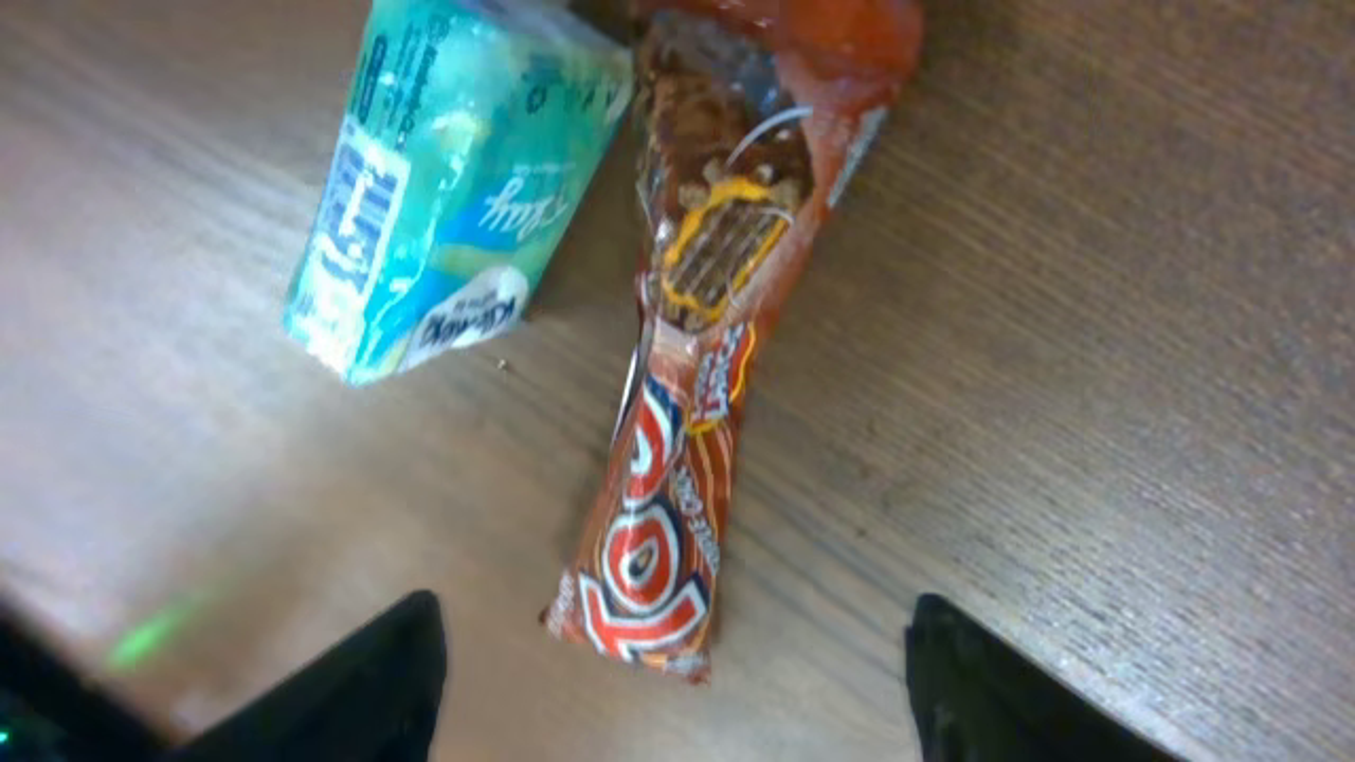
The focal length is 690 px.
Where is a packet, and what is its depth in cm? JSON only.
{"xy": [492, 83], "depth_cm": 10.9}
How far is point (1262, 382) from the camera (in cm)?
12.9
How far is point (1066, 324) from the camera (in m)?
0.137
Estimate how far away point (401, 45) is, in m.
0.108
